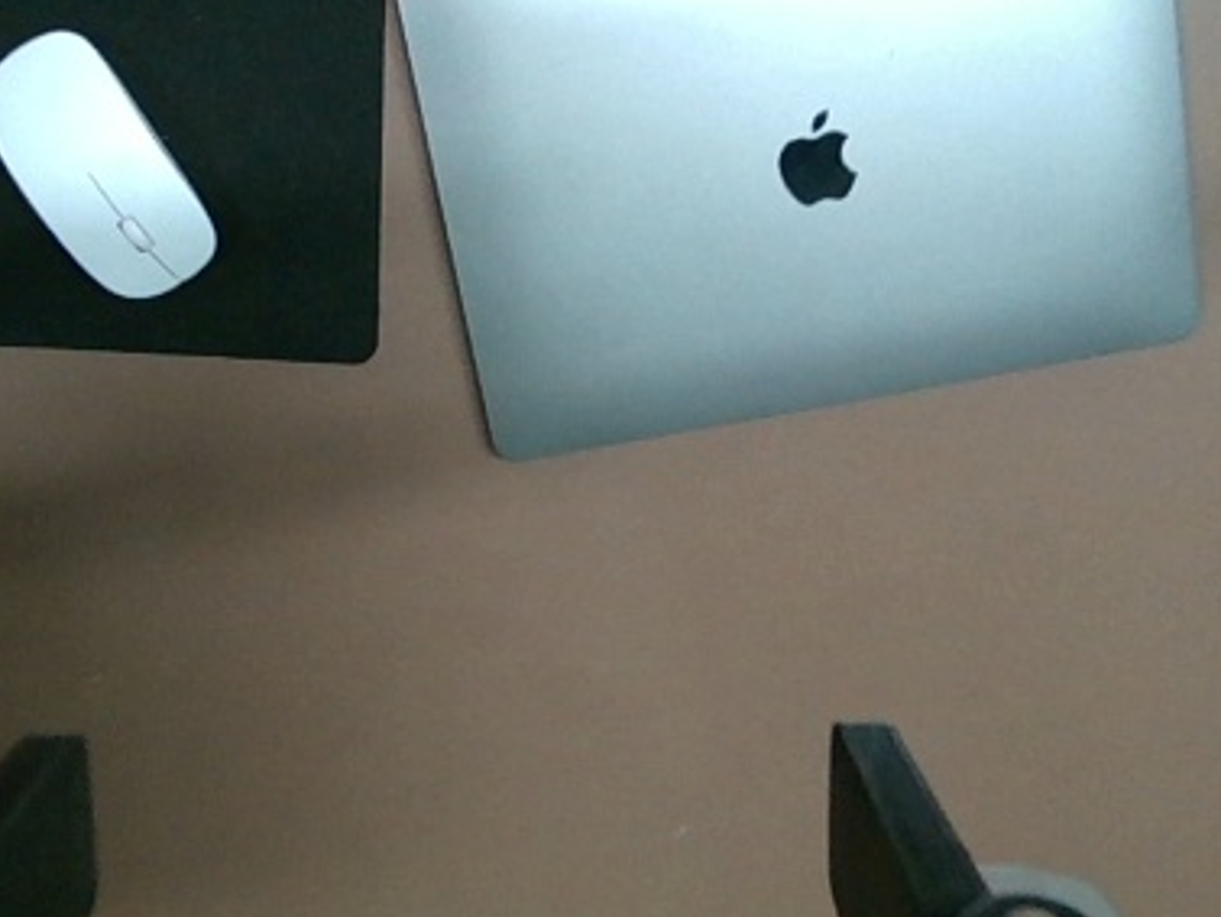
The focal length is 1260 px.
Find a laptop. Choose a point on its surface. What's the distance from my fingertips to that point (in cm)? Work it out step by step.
Where the fingertips would meet: at (469, 757), depth ≈ 16.4 cm
Laptop: at (837, 140), depth ≈ 50.7 cm
Forward = object depth - fingertip depth = 50.7 - 16.4 = 34.3 cm
Right of the fingertips ≈ 12.7 cm
Down from the fingertips ≈ -12.0 cm
Straight-line distance = √(forward² + right² + down²) = √(34.3² + 12.7² + (-12.0)²) = 38.5 cm
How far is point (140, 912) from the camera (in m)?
0.595
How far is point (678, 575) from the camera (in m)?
0.556
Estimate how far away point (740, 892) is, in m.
0.592
